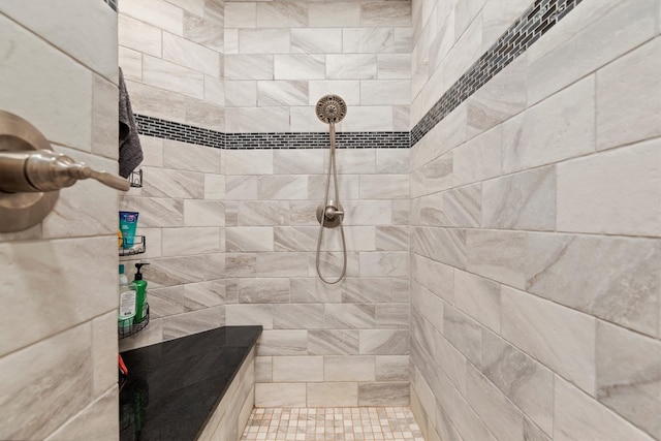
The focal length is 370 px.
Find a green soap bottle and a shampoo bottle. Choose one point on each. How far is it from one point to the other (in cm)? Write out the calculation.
Green soap bottle: at (139, 293), depth ≈ 162.6 cm
Shampoo bottle: at (126, 301), depth ≈ 152.7 cm
Offset in the image plane ≈ 1.1 cm
Depth offset = 162.6 - 152.7 = 9.9 cm
Distance = √(offset in the image plane² + depth offset²) = √(1.1² + 9.9²) = 10.0 cm
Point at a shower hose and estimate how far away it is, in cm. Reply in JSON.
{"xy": [322, 219], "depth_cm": 192.8}
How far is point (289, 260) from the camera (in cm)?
201.6
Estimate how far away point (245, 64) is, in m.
2.002
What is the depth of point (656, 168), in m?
0.742
